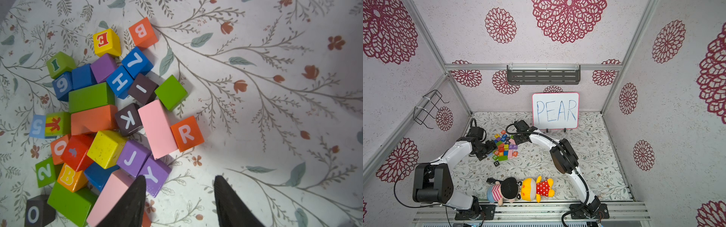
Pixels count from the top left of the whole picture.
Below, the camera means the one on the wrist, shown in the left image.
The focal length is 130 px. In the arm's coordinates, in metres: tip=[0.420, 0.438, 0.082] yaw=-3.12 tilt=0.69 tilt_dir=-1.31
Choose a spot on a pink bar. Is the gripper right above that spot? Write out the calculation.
Pink bar: pixel (156, 128)
Spot straight below the gripper: (189, 167)
Offset right in the image ≈ -0.035 m
Offset up in the image ≈ 0.042 m
Image right, in the arm's axes = (cos(yaw), sin(yaw)) = (cos(-3.12), sin(-3.12)) = (-1.000, -0.022)
Image up, in the arm's axes = (-sin(yaw), cos(yaw)) = (0.022, -1.000)
Move = offset right · image right + offset up · image up = -0.035 · (-1.000, -0.022) + 0.042 · (0.022, -1.000) = (0.036, -0.041) m
Target = tip + move = (0.420, 0.438) + (0.036, -0.041) = (0.456, 0.397) m
Distance to move = √(0.036² + (-0.041)²) = 0.055 m
Lined up (within 0.02 m)? 0.055 ≥ 0.02, so no
